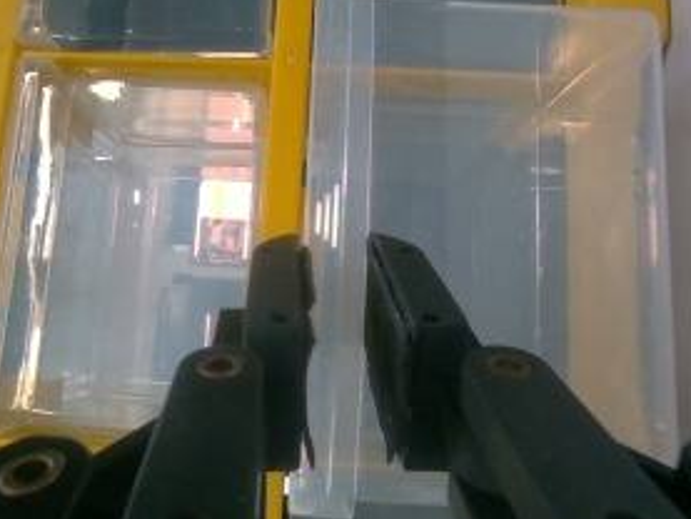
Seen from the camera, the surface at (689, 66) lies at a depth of 16 cm.
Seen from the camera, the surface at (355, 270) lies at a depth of 10 cm.
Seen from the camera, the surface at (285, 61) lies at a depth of 17 cm.
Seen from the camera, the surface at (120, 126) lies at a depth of 18 cm.
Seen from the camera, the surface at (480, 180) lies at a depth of 13 cm.
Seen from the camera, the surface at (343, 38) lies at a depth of 10 cm.
